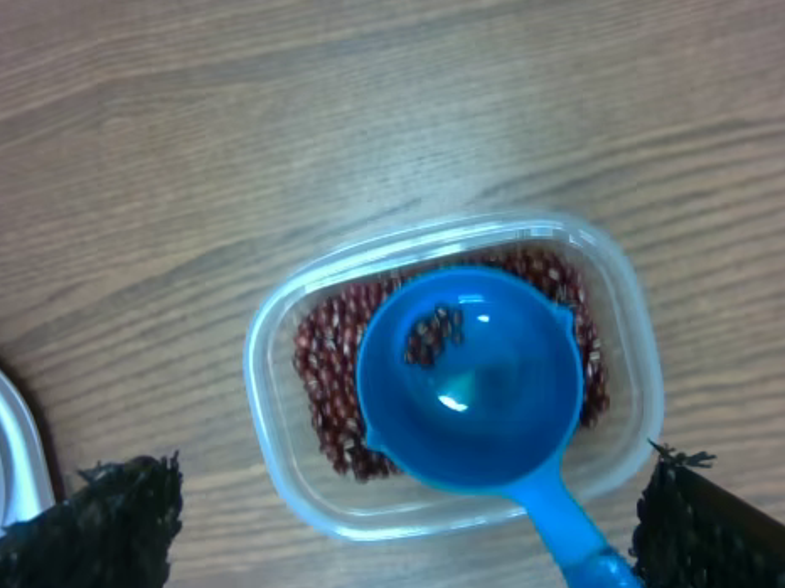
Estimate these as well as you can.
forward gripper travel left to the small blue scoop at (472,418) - 13.2 centimeters
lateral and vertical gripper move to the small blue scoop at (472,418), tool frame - Right 2.5 centimeters / down 8.9 centimeters
